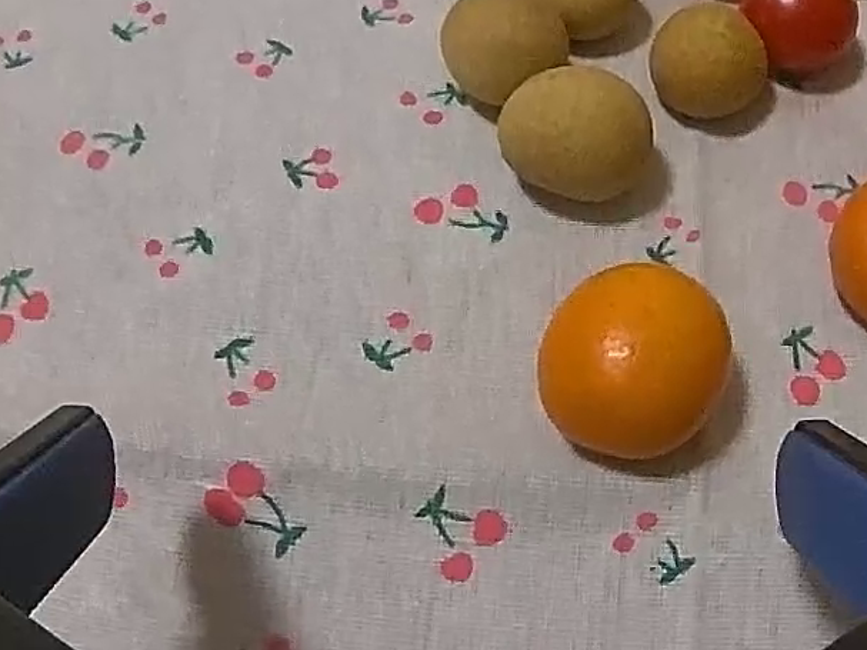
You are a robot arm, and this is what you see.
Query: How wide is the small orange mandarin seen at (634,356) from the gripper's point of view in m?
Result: Probably around 0.032 metres.
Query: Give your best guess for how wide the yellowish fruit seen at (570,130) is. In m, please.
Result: Best guess: 0.031 metres.
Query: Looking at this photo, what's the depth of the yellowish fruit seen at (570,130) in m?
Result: I'd say 0.207 metres.
